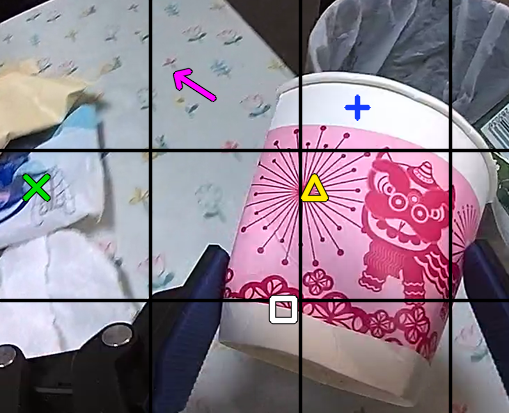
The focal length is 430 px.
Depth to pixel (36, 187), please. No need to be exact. 22 cm
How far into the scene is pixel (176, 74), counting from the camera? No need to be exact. 30 cm
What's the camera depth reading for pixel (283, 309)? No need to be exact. 10 cm
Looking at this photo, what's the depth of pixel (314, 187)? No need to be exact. 11 cm
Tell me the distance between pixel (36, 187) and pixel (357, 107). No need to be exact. 19 cm
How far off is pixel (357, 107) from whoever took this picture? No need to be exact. 12 cm
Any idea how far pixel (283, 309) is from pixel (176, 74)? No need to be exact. 24 cm
